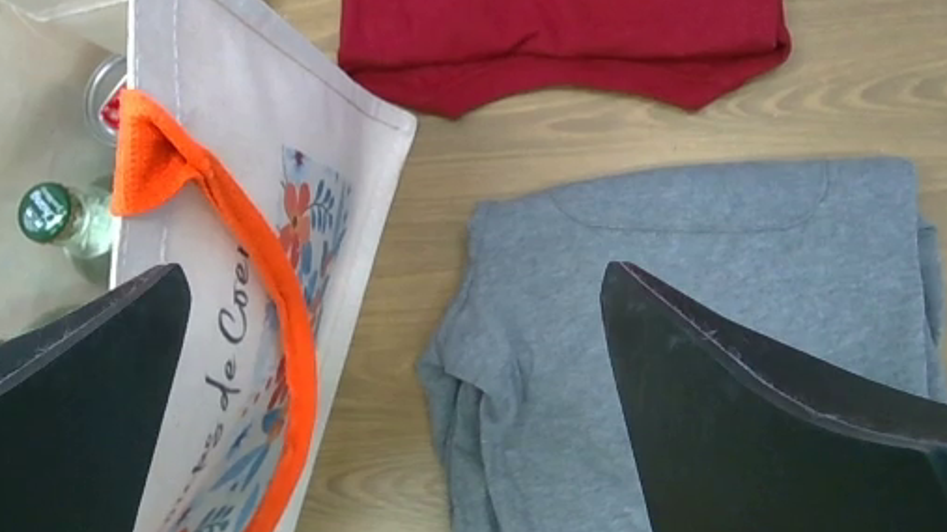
Tell me whether the jaws would still fall short of the can seen at (105, 84) once pushed 10 cm along their axis. (yes/no)

yes

find the forward offset of the green bottle seen at (60, 215) from the fingertips along the approach axis
Use centimetres. Just the number.

11.7

Test item: indicate whether the can seen at (105, 84) is located left or right of the gripper.

left

The green bottle seen at (60, 215), left or right of the fingertips, and how much, in centimetres?

left by 15.2

